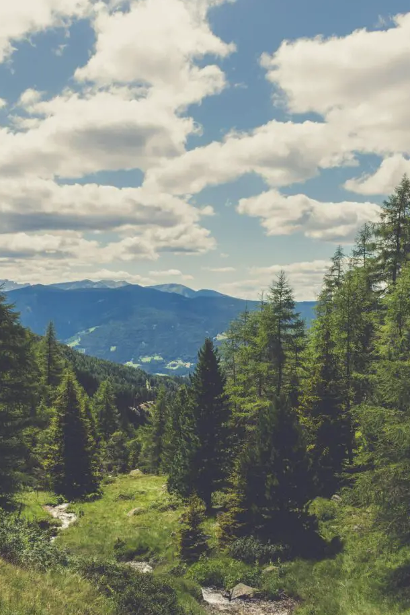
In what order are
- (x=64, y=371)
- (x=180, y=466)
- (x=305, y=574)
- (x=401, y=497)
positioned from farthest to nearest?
(x=64, y=371) > (x=180, y=466) > (x=305, y=574) > (x=401, y=497)

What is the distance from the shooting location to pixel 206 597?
53.6 feet

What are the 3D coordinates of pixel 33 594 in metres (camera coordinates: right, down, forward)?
(-3.82, 6.43, 8.64)

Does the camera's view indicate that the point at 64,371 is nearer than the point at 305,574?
No

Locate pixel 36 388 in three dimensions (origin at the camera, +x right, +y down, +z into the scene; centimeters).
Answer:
(-882, 426, 2046)

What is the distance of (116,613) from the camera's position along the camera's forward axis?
10057mm

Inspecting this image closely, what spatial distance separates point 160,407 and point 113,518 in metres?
27.8

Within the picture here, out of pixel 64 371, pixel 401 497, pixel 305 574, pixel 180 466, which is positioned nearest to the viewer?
pixel 401 497

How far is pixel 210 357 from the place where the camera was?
29065mm

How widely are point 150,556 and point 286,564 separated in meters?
7.70

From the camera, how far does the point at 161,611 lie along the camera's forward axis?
11274 millimetres

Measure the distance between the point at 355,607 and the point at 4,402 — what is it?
1706 centimetres

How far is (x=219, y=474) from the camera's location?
2771 cm

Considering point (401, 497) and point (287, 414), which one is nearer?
point (401, 497)

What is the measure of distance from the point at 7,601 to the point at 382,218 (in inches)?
1322

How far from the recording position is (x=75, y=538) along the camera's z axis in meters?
23.6

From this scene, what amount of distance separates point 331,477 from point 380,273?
17561 mm

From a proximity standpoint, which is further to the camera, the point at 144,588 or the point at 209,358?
the point at 209,358

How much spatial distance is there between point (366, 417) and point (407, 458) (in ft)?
6.94

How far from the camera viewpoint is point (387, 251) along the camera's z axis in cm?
3300

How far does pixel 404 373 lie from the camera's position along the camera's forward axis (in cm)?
1524

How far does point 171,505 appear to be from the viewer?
3082cm

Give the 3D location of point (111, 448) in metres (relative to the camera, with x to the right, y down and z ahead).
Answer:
(-16.17, 24.44, 67.32)
